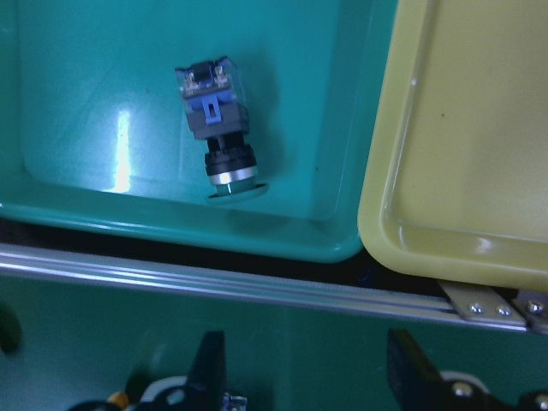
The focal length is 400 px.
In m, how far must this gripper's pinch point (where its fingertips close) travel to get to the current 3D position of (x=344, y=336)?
0.054

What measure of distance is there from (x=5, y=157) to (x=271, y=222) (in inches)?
6.83

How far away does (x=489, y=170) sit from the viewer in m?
0.247

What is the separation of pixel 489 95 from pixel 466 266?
10.2cm

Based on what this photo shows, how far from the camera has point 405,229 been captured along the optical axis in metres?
0.253

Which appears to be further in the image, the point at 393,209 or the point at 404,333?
the point at 393,209

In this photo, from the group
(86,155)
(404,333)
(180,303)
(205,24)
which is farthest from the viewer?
(86,155)

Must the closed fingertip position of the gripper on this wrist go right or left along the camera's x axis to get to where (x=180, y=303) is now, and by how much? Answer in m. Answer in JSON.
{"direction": "left", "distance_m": 0.061}

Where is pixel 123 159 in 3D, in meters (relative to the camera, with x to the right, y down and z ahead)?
(-0.099, -0.030, 0.259)

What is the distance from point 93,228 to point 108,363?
0.080 meters

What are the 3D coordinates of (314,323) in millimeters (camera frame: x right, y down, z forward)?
(20, 61, 206)

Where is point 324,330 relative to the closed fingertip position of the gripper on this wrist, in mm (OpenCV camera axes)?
(13, 7, 47)

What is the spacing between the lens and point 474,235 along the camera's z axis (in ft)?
0.841

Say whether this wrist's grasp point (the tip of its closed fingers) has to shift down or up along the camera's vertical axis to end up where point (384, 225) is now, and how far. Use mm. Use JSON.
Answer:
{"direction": "up", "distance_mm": 46}

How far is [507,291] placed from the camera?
0.772 feet

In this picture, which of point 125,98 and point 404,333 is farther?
point 125,98

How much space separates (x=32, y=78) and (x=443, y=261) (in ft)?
0.898

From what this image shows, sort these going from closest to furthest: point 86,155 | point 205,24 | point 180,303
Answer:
1. point 180,303
2. point 205,24
3. point 86,155

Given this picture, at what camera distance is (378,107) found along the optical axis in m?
0.214

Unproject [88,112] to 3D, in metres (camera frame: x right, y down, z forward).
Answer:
(-0.118, -0.059, 0.251)

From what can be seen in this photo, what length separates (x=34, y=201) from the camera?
251mm

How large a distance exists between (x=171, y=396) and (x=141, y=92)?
193 millimetres

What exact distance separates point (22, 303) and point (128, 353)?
0.062m

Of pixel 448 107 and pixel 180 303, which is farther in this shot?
pixel 448 107

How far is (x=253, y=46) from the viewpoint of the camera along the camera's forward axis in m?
0.237

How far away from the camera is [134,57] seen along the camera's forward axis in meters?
0.241

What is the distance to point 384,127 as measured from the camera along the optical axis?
0.709ft
